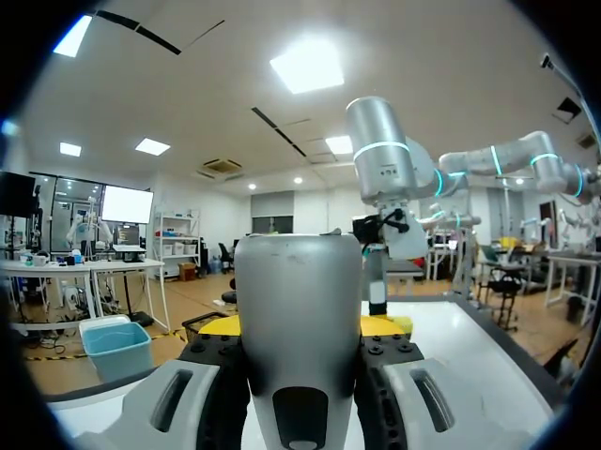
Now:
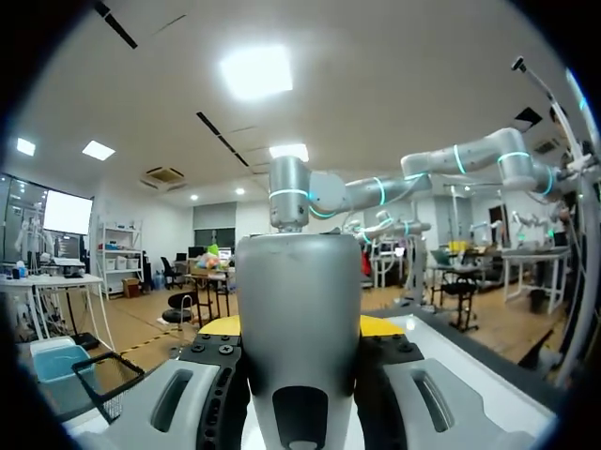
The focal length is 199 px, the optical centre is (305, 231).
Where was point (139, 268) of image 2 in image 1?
[196, 253]
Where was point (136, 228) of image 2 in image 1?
[194, 216]
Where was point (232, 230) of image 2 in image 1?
[290, 217]
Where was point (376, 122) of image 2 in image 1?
[426, 113]
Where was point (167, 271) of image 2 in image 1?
[224, 256]
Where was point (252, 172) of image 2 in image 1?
[309, 161]
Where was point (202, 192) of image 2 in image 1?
[260, 181]
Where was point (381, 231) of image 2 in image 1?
[434, 223]
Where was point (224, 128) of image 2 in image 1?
[280, 121]
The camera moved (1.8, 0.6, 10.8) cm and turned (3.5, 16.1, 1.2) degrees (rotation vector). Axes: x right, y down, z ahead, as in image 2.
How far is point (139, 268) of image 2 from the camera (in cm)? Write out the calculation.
In image 1: (196, 253)
Lens distortion: too large to triangulate
Depth ≈ 334.1 cm
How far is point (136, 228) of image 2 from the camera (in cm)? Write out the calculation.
In image 1: (194, 216)
Lens distortion: too large to triangulate
Depth ≈ 352.7 cm
